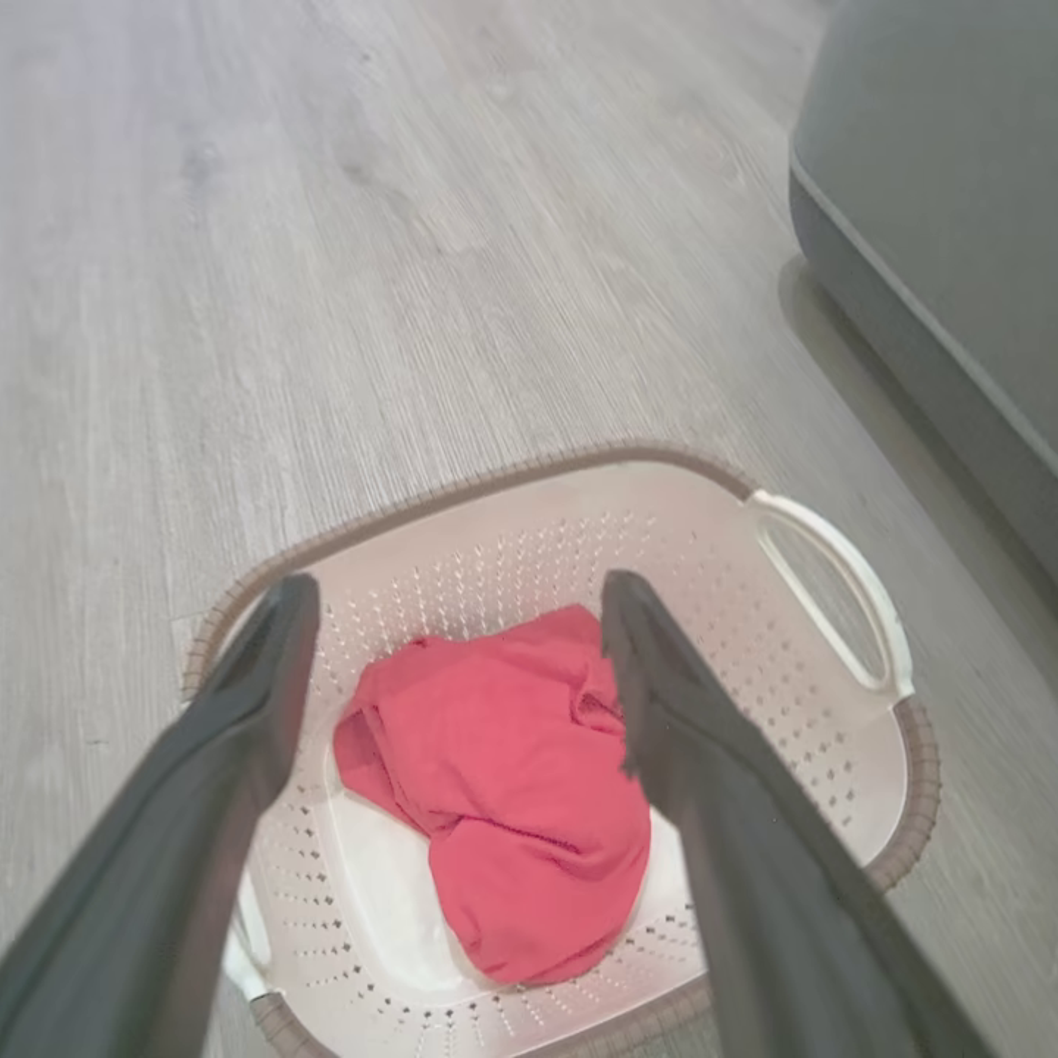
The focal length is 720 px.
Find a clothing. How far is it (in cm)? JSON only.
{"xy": [481, 725], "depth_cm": 38.8}
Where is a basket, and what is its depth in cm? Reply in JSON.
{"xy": [494, 553], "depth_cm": 39.9}
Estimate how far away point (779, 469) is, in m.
0.55
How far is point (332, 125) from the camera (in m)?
0.81
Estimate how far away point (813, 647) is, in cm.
34.1
